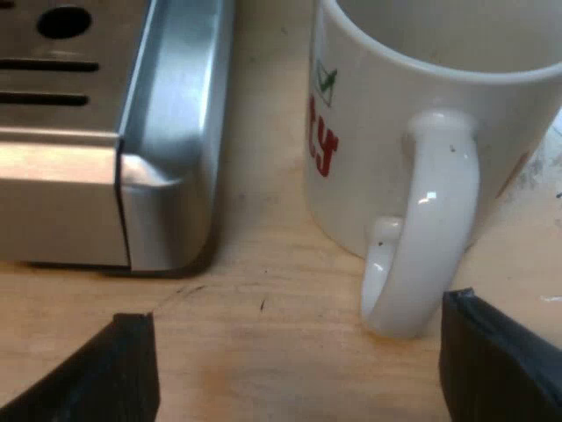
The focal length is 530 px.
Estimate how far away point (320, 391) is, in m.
0.186
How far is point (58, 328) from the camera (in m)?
0.192
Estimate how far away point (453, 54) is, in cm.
20.7
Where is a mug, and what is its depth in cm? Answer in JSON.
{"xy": [378, 132], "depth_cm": 15.5}
